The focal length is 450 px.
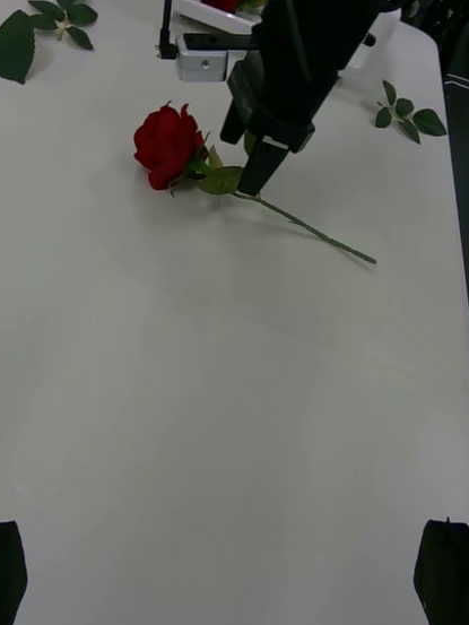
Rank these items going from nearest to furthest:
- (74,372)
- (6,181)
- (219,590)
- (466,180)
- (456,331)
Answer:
(219,590), (74,372), (6,181), (456,331), (466,180)

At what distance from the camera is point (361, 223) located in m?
0.571

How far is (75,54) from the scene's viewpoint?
58.5 centimetres

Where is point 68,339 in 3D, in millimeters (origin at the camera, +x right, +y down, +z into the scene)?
(-145, 24, 381)

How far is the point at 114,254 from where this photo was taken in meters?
0.440

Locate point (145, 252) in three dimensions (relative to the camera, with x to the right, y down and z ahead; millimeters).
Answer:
(-91, -61, 452)

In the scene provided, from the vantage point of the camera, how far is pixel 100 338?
39.0cm

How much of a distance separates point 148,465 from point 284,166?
1.365 feet

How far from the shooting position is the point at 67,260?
421 millimetres

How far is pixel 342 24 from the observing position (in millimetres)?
330

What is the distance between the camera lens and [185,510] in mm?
339

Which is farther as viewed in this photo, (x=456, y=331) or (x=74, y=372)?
(x=456, y=331)

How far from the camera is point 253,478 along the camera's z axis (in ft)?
1.201

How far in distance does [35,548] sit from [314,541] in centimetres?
21.1

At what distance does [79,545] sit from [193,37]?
40.3 cm

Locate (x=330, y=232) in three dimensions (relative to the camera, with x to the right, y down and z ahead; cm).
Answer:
(11.7, -9.8, 54.6)

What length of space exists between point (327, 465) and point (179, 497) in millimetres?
134

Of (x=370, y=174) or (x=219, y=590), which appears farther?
(x=370, y=174)

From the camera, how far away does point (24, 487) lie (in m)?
0.316

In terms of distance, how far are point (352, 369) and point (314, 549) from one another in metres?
0.175

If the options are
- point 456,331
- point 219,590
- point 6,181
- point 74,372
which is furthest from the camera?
point 456,331

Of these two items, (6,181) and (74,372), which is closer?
(74,372)

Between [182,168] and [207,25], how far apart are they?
39.2 centimetres
